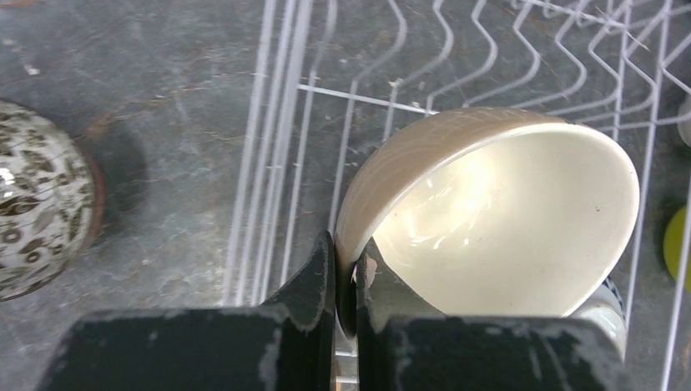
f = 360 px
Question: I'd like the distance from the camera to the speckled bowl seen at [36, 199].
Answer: About 9.8 inches from the camera.

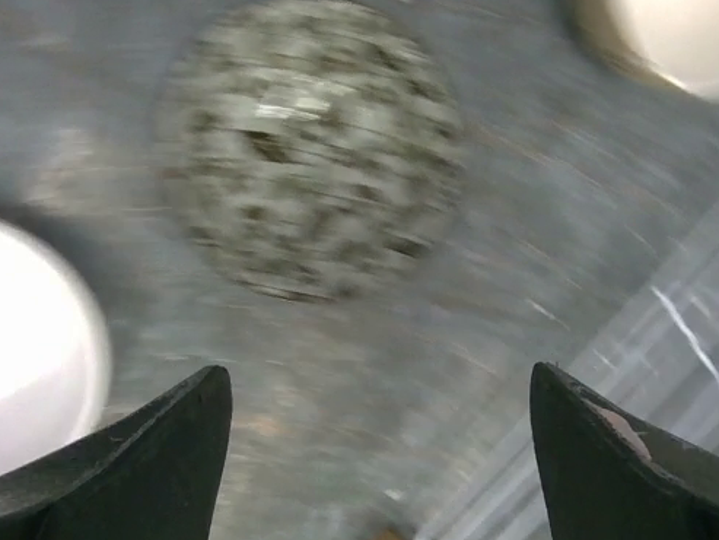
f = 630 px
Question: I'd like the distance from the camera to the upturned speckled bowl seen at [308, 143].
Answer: About 11.4 inches from the camera.

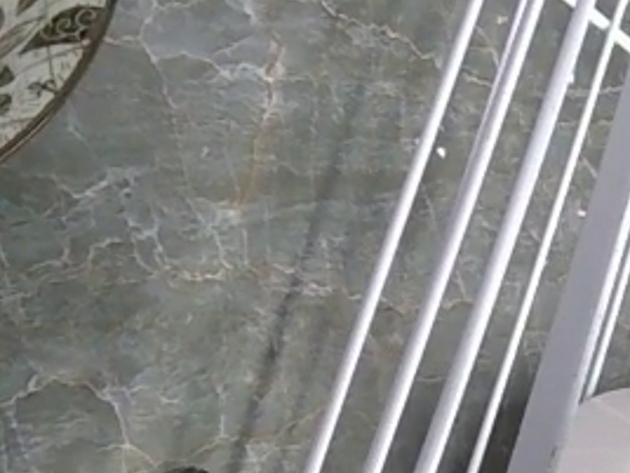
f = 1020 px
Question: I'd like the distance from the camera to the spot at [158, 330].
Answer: About 9.5 inches from the camera.

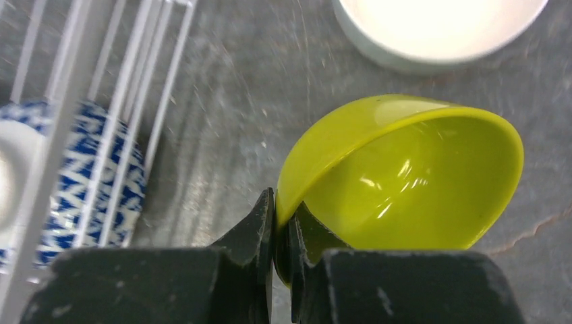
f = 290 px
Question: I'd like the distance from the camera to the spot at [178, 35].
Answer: About 9.0 inches from the camera.

